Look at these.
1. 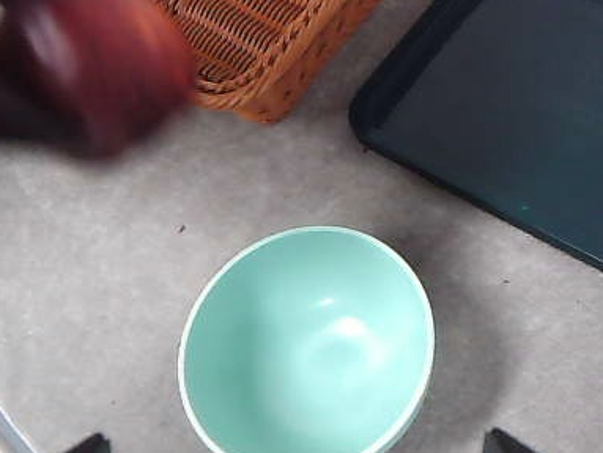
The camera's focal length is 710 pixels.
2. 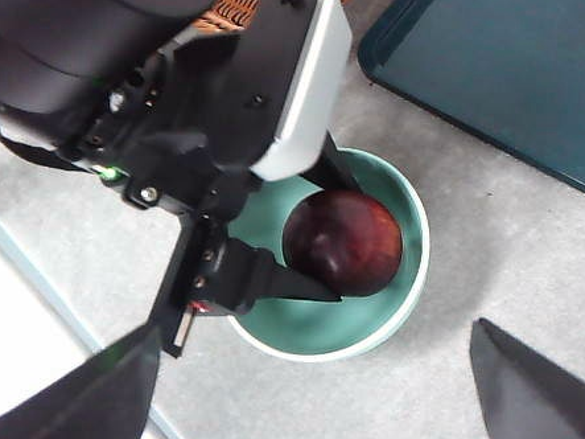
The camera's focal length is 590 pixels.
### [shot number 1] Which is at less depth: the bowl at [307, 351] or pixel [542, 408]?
pixel [542, 408]

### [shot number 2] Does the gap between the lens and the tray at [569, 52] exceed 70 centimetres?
nope

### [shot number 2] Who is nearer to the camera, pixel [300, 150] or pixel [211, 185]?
pixel [300, 150]

